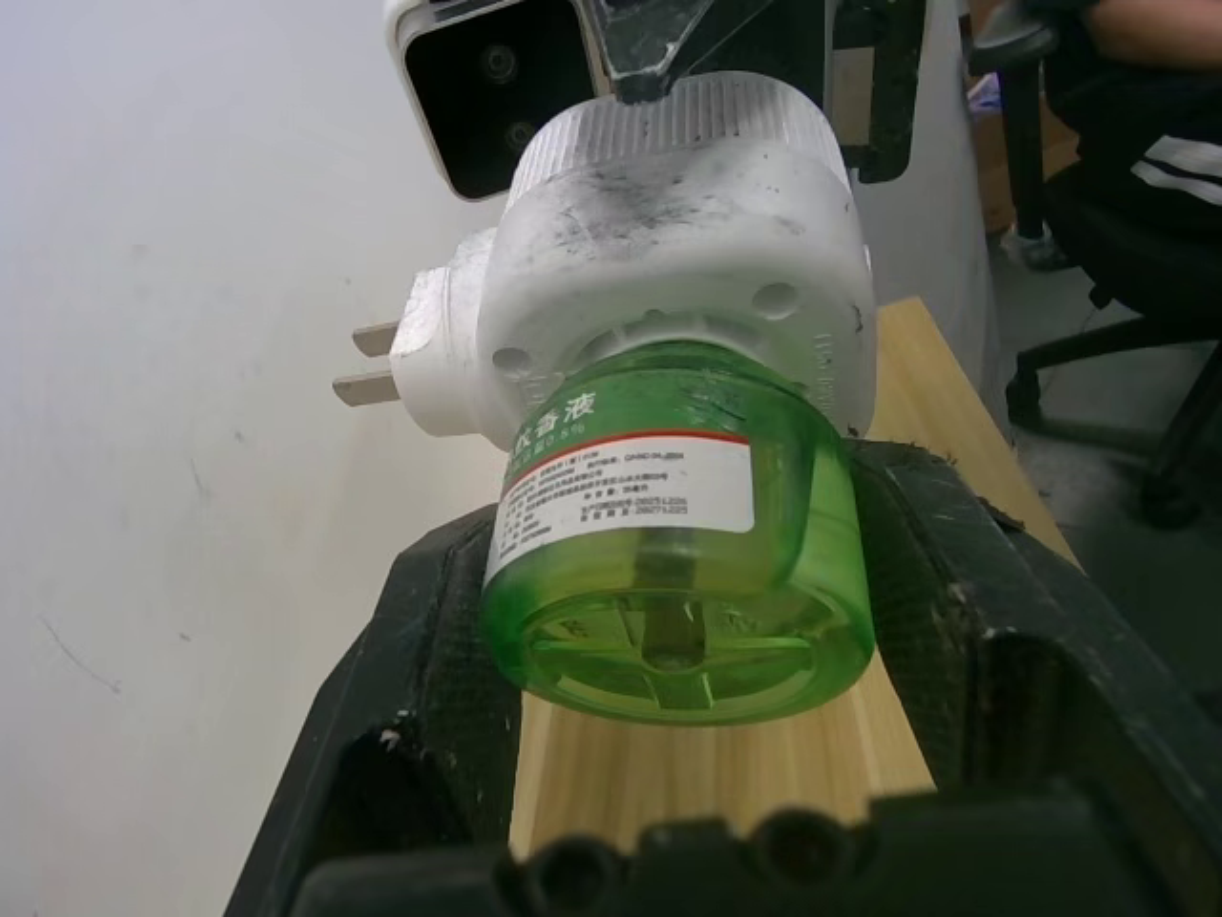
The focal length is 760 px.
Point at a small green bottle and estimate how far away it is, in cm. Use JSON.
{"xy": [676, 572], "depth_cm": 6.5}
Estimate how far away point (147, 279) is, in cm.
28.8
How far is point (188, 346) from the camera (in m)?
0.301
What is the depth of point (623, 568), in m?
0.066
